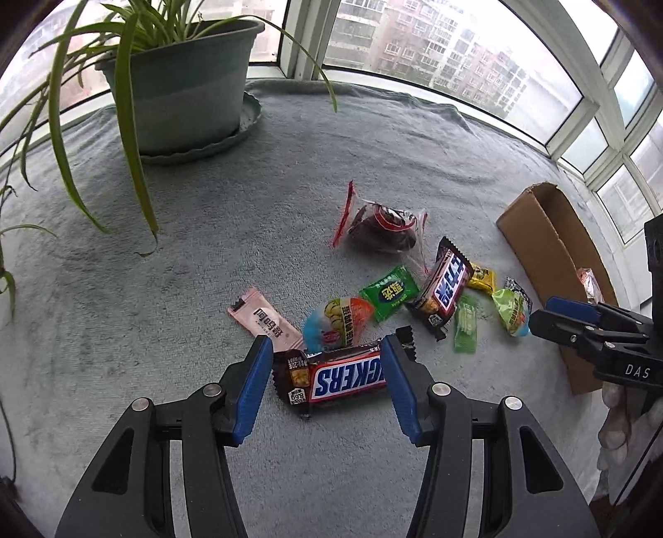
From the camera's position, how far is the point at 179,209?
0.167 meters

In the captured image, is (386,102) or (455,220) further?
(386,102)

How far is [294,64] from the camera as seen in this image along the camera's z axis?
267mm

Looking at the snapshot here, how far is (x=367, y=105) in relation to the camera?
1.008 ft

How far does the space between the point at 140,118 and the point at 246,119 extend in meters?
0.121

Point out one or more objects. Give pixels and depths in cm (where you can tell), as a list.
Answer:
- pink sachet [265, 319]: 14.4 cm
- red-edged clear bag [381, 226]
- potted spider plant [182, 83]: 12.1 cm

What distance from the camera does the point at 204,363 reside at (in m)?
0.127

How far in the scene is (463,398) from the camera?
0.068 meters

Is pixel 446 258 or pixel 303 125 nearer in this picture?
pixel 446 258

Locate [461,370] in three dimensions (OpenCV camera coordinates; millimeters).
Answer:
(99, 70, 159)

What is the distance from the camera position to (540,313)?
0.409 feet

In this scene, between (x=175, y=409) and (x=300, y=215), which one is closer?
(x=175, y=409)

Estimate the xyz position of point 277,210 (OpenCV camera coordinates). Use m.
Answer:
(-0.037, -0.048, 0.184)

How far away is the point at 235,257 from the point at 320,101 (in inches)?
10.19

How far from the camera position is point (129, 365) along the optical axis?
113mm

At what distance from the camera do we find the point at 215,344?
0.134m

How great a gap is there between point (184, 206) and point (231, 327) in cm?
10.3

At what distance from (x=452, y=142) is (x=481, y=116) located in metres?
0.260
